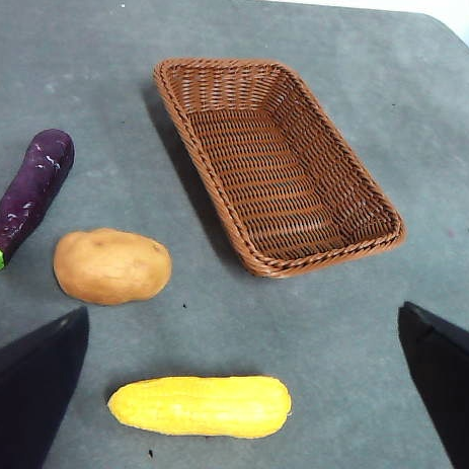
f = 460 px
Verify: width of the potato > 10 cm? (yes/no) no
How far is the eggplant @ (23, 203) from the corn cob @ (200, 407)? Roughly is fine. roughly 22 cm
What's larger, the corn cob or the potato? the corn cob
